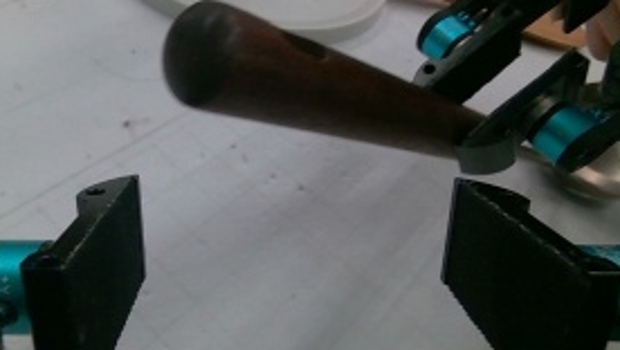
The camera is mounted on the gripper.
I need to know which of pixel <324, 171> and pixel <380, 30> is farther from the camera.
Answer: pixel <380, 30>
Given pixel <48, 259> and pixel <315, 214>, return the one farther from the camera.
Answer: pixel <315, 214>
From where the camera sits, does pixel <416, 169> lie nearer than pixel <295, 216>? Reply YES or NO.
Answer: NO
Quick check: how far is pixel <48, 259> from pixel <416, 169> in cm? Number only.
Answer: 22
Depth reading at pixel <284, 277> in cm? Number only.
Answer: 20
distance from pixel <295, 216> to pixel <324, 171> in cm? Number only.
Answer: 3
